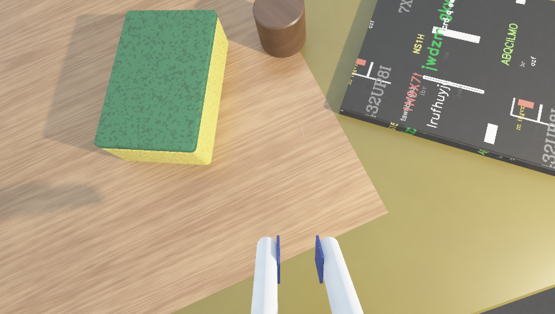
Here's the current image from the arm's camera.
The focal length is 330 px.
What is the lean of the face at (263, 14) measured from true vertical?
~90 deg
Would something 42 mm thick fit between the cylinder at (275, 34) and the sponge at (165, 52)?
no
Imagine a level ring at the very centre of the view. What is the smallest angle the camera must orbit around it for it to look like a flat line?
~72 deg
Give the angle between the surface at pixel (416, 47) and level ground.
~0 deg
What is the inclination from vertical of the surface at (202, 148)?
~0 deg
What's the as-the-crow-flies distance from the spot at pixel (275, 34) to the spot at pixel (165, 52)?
~82 mm
